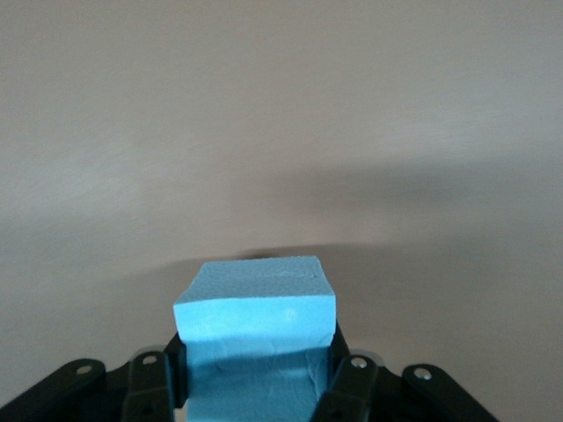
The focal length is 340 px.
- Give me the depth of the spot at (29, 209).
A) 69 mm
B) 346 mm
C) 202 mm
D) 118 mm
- C
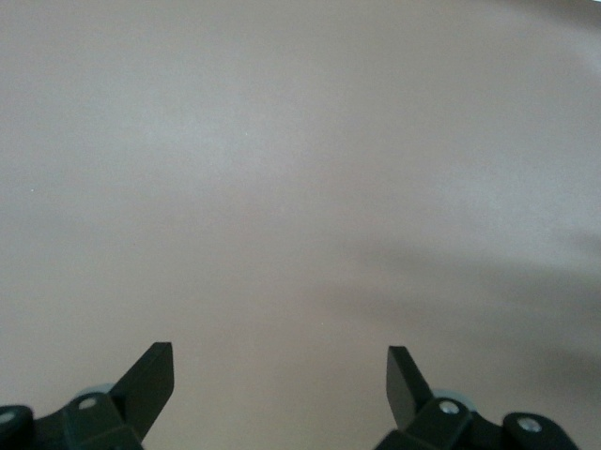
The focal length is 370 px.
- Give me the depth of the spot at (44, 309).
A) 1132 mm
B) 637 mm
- B
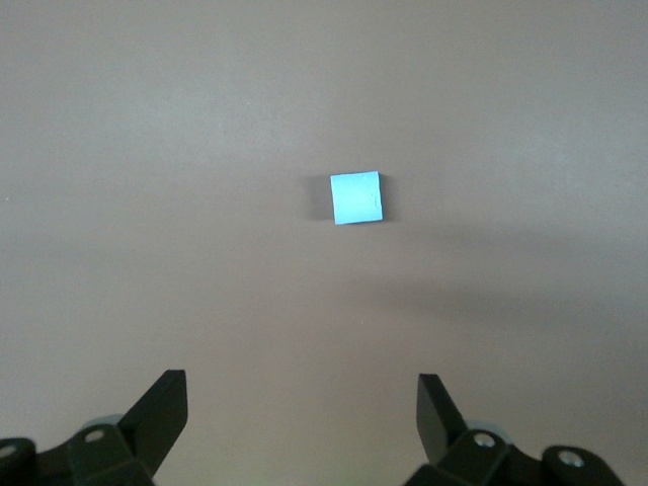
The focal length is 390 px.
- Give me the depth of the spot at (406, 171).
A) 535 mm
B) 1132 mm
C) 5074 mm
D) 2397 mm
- A
